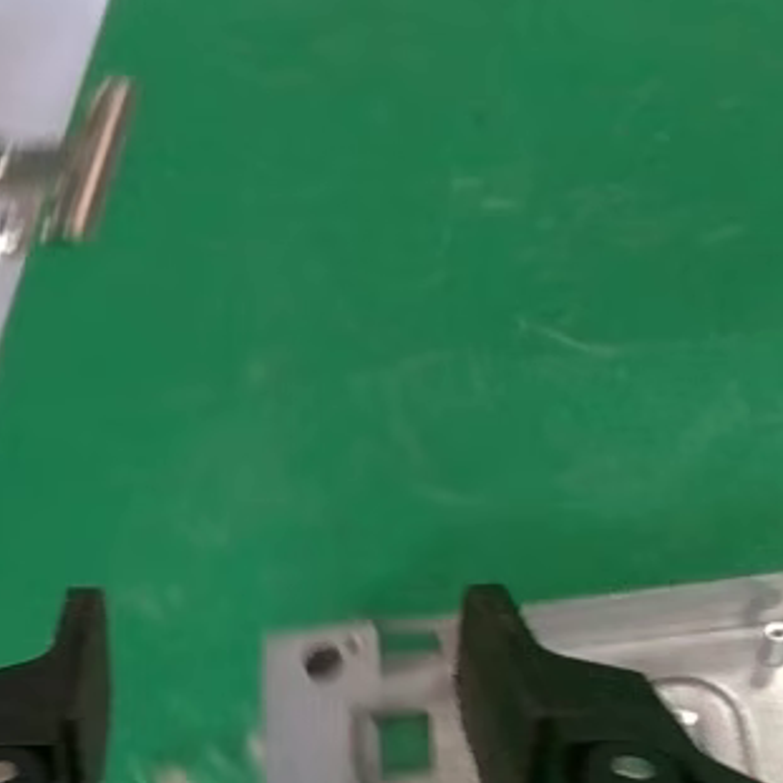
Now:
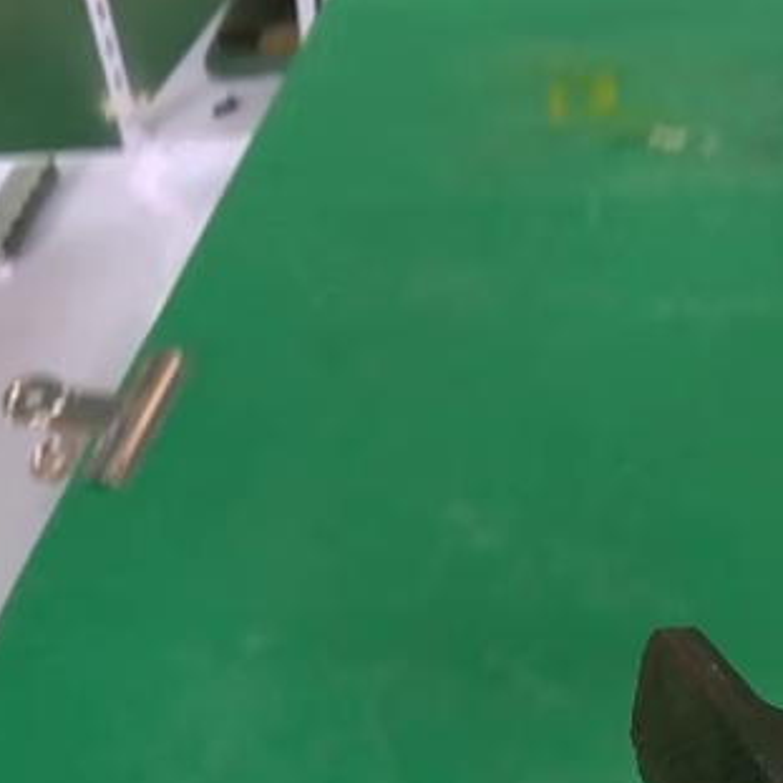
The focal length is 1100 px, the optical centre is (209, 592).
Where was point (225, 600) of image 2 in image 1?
[218, 332]
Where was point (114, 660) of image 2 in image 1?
[111, 421]
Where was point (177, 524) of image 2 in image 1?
[152, 264]
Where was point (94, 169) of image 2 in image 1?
out of view
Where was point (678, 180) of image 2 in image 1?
out of view
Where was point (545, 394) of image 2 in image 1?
[539, 27]
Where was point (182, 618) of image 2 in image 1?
[176, 361]
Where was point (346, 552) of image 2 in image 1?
[342, 252]
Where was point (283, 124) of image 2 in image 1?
out of view
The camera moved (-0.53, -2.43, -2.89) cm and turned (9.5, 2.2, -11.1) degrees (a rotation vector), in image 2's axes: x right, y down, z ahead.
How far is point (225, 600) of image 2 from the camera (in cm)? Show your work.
In image 1: (218, 332)
Lens distortion: small
With the camera's turn undone = (218, 332) rotated by (-9.5, -2.2, 11.1) degrees = (208, 520)
Disparity in y = 520 - 600 = -80 px
Pixels from centre = 520 - 592 = -72 px
Depth = (focal length * move down - pixels from centre * move ahead) / disparity = (1100 * (-2.43) - (-72) * (-2.89)) / (-80) = (-2673 - 208.08) / (-80) = -2881.08 / (-80) = 36.0 cm
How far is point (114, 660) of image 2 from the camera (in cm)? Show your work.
In image 1: (111, 421)
Lens distortion: small
With the camera's turn undone = (111, 421) rotated by (-9.5, -2.2, 11.1) degrees = (87, 584)
Disparity in y = 584 - 660 = -76 px
Pixels from centre = 584 - 592 = -8 px
Depth = (focal length * move down - pixels from centre * move ahead) / disparity = (1100 * (-2.43) - (-8) * (-2.89)) / (-76) = (-2673 - 23.12) / (-76) = -2696.12 / (-76) = 35.5 cm
